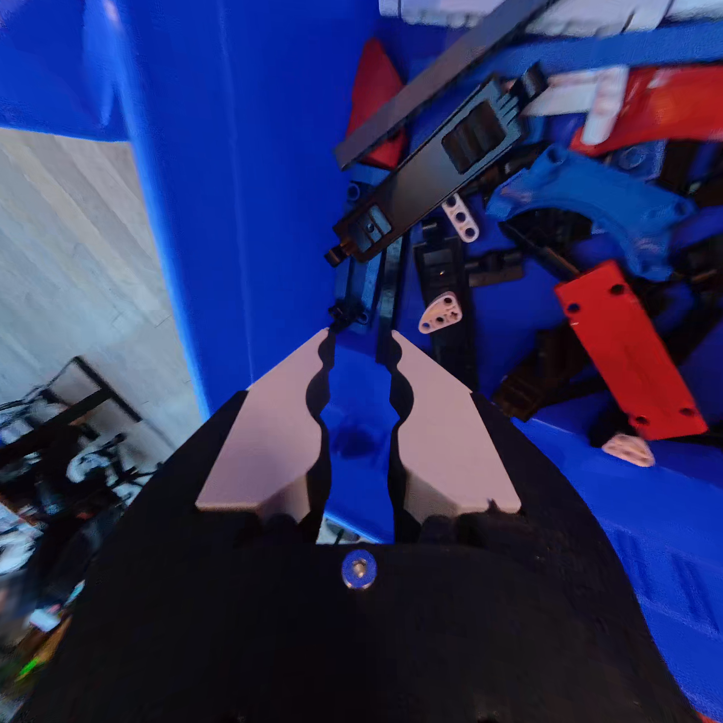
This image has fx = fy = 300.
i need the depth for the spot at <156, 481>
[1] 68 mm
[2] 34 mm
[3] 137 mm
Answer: 1
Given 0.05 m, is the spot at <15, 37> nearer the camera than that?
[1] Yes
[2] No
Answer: 2
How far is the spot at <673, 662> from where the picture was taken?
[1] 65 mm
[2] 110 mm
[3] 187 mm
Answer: 2
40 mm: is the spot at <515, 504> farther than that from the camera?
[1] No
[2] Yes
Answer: 2
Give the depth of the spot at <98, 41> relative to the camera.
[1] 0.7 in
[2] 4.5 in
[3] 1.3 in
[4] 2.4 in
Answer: 2
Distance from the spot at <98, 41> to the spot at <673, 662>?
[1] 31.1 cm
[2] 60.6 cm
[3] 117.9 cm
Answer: 1
